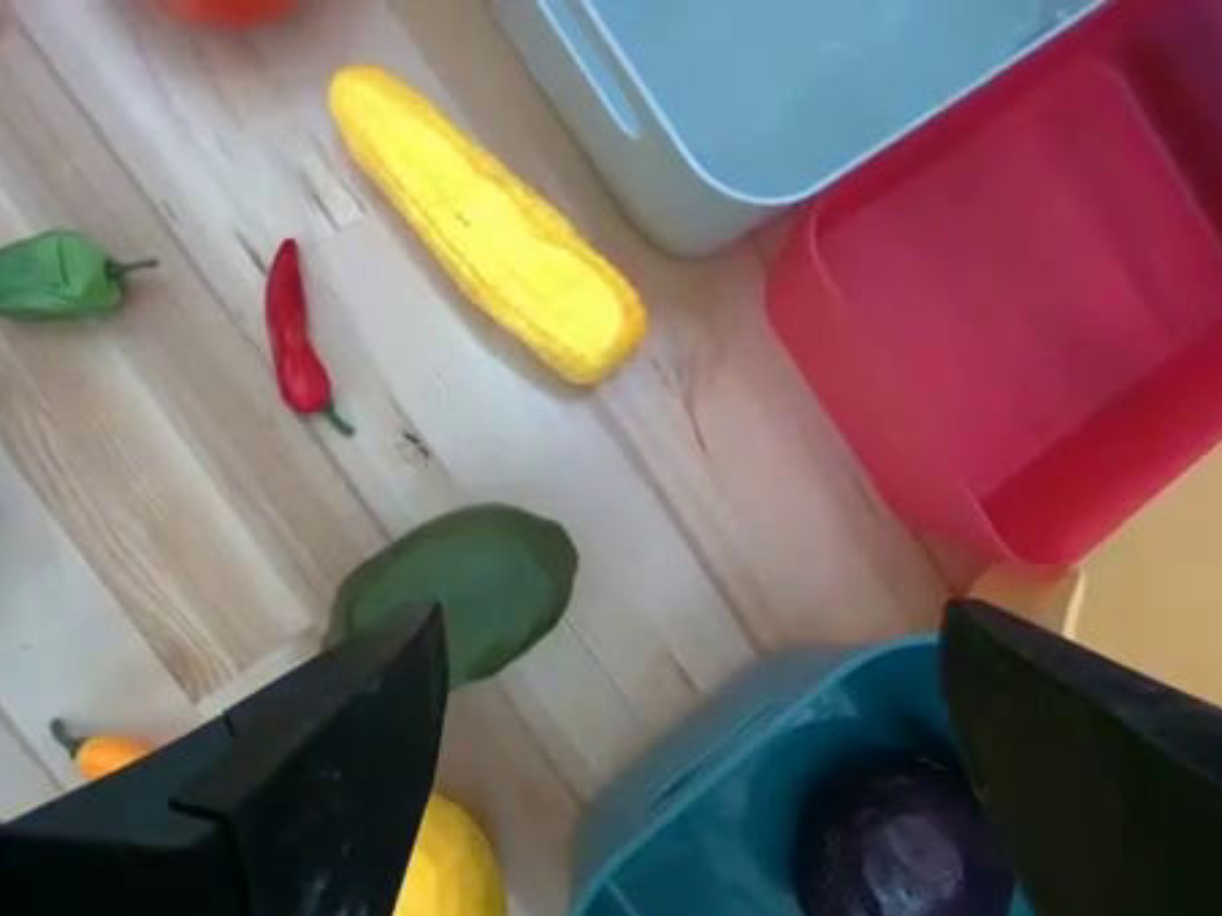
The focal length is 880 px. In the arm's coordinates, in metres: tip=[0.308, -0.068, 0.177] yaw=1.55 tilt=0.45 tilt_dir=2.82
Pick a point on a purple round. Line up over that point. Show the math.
Purple round: at (900, 855)
Going straight down, the gripper lands at: (577, 593)
Gap right in the picture ~ 0.094 m
Gap up in the picture ~ -0.076 m
Picture right, in the arm's axes = (cos(yaw), sin(yaw)) = (cos(1.55), sin(1.55)) = (0.021, 1.000)
Picture up, in the arm's axes = (-sin(yaw), cos(yaw)) = (-1.000, 0.021)
Move = gap right * picture right + gap up * picture up = 0.094 * (0.021, 1.000) + (-0.076) * (-1.000, 0.021) = (0.078, 0.092) m
New position = tip + move = (0.308, -0.068) + (0.078, 0.092) = (0.386, 0.024) m
Distance to move = sqrt(0.078**2 + 0.092**2) = 0.121 m
Already lined up (within 0.02 m)? 0.121 >= 0.02, so no
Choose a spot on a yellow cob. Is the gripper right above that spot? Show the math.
Yellow cob: at (486, 223)
Going straight down, the gripper lands at: (577, 593)
Gap right in the picture ~ -0.027 m
Gap up in the picture ~ 0.106 m
Picture right, in the arm's axes = (cos(yaw), sin(yaw)) = (cos(1.55), sin(1.55)) = (0.021, 1.000)
Picture up, in the arm's axes = (-sin(yaw), cos(yaw)) = (-1.000, 0.021)
Move = gap right * picture right + gap up * picture up = -0.027 * (0.021, 1.000) + 0.106 * (-1.000, 0.021) = (-0.107, -0.025) m
New position = tip + move = (0.308, -0.068) + (-0.107, -0.025) = (0.201, -0.093) m
Distance to move = sqrt((-0.107)**2 + (-0.025)**2) = 0.110 m
Lined up (within 0.02 m)? 0.110 >= 0.02, so no
